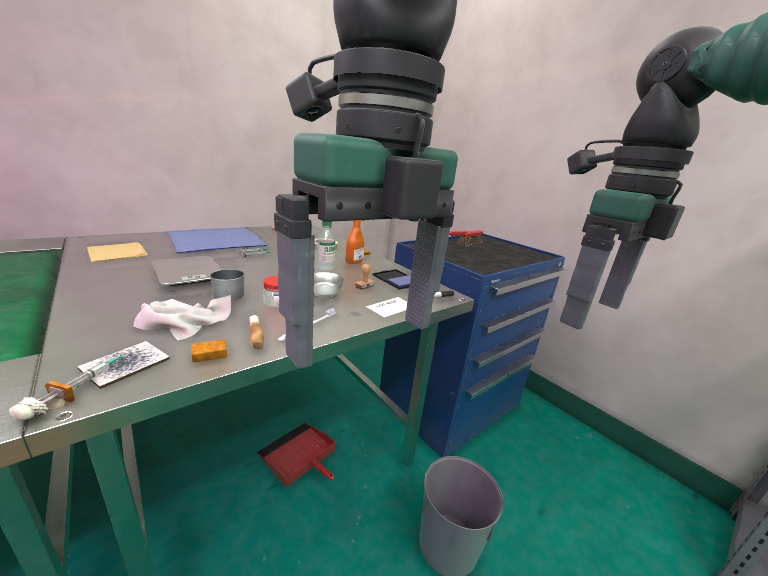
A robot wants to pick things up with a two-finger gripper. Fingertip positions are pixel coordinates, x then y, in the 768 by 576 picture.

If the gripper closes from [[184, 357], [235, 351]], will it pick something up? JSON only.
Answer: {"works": true}

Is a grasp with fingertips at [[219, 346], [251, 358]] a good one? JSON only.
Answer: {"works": false, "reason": "finger_hits_object"}

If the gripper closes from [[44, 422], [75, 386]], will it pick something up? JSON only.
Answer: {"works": true}

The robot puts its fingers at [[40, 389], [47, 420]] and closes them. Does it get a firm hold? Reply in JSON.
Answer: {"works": true}

